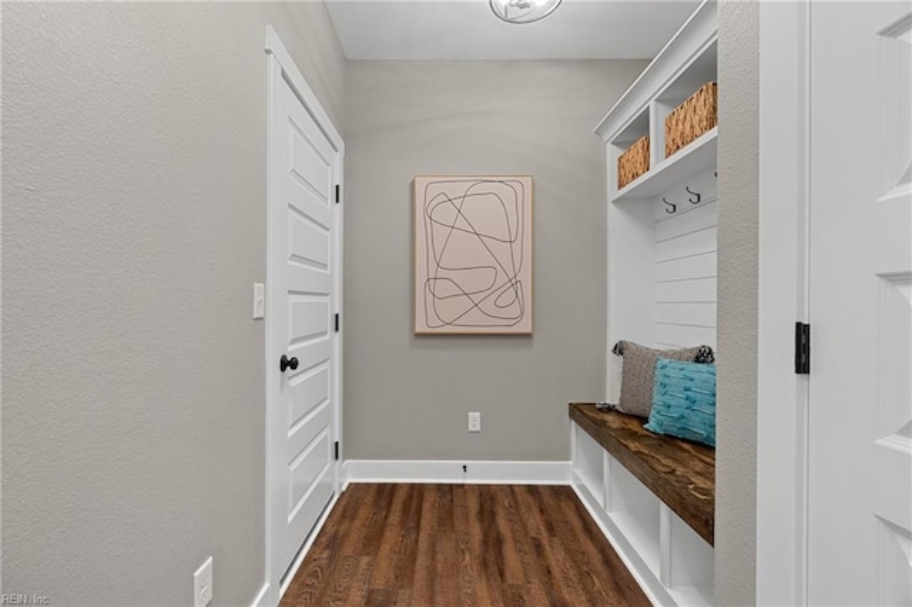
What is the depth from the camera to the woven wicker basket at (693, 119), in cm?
202.5
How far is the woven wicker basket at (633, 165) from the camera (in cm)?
267.6
